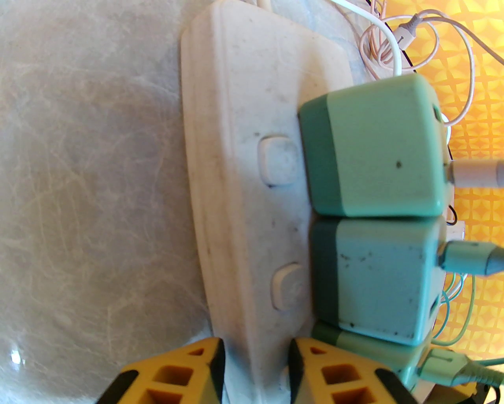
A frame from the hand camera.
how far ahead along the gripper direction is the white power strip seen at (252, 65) ~1 in.
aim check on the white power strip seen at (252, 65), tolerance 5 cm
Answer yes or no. No.
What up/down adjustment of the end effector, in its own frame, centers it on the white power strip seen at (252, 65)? Up: 4 in.
